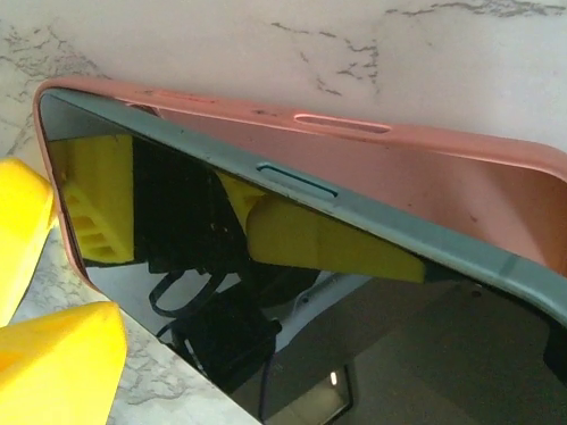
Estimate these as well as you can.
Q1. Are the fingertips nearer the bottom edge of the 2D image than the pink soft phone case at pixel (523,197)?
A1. Yes.

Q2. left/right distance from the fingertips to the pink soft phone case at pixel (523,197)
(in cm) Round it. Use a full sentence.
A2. The lateral move that lines the hand up with the pink soft phone case at pixel (523,197) is 5 cm to the right.

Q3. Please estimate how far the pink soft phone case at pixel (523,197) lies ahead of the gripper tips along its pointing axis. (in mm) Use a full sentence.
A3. The approach-axis offset between the TCP and the pink soft phone case at pixel (523,197) is 14 mm.

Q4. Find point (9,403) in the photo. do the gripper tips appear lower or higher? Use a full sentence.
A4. In the photo, the gripper tips appear higher than point (9,403).

